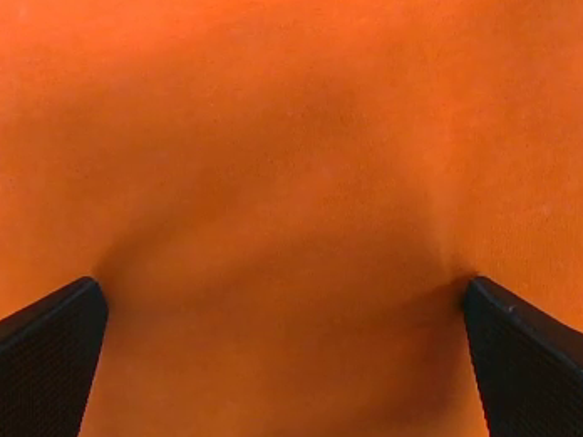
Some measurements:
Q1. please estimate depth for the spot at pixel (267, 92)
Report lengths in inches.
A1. In camera coordinates, the spot at pixel (267, 92) has a depth of 5.7 in.

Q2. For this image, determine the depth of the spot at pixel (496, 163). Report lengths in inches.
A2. The spot at pixel (496, 163) lies at roughly 5.9 in from the camera.

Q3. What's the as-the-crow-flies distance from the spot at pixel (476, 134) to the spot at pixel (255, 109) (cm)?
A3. The spot at pixel (255, 109) lies at a distance from the spot at pixel (476, 134) of about 5.1 cm.

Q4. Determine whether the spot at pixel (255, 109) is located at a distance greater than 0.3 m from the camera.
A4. No.

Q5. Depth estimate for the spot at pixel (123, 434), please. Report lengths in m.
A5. The spot at pixel (123, 434) appears at a camera distance of 0.171 m.

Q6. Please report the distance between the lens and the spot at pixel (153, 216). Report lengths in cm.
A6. The estimated depth of the spot at pixel (153, 216) from the camera is 15.2 cm.

